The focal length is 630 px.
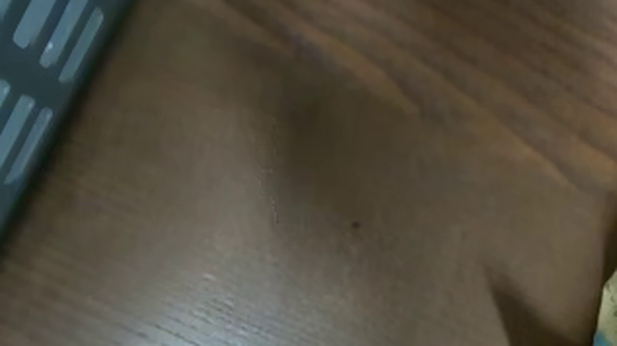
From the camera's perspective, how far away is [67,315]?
0.848 feet

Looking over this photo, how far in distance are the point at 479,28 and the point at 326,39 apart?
0.068 meters

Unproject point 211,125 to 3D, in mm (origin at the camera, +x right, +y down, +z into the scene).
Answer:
(-38, -19, 268)

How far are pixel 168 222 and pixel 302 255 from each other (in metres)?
0.055

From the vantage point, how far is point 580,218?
0.267m

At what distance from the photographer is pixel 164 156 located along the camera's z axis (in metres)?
0.266

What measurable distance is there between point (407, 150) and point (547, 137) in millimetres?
64

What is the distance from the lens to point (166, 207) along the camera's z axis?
0.264 m

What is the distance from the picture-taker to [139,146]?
0.875ft

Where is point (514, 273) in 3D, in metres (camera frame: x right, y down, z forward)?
(0.090, 0.044, 0.264)

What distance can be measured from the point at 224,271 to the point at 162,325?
0.105ft

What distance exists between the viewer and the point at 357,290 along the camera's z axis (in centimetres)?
26.2

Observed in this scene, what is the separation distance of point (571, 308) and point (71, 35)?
0.218 m

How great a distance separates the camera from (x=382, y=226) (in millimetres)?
265

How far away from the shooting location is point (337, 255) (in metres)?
0.263

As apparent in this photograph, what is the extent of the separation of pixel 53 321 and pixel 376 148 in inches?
5.68

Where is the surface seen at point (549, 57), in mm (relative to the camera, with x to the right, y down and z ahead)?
(109, -53, 276)

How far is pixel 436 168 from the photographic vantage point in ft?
0.880
